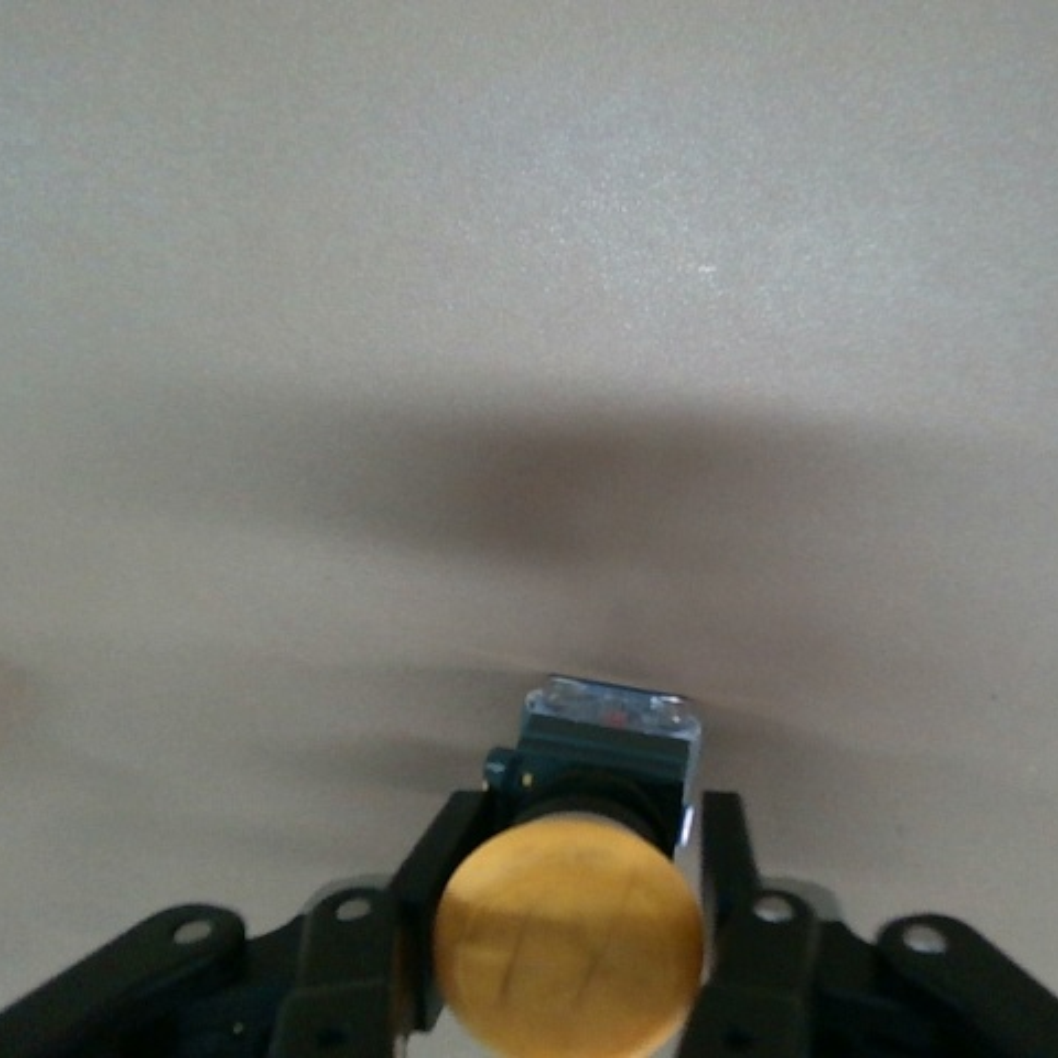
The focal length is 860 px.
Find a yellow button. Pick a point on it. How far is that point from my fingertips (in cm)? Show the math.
Where the fingertips would meet: pixel (597, 843), depth ≈ 16.4 cm
Yellow button: pixel (567, 931), depth ≈ 11.8 cm
Ahead = object depth - fingertip depth = 11.8 - 16.4 = -4.6 cm
Right of the fingertips ≈ -0.1 cm
Down from the fingertips ≈ -0.4 cm
Total distance = √(ahead² + right² + down²) = √((-4.6)² + (-0.1)² + (-0.4)²) = 4.6 cm
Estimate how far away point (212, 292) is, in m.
0.17
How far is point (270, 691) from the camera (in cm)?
19.1
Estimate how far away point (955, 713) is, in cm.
19.0
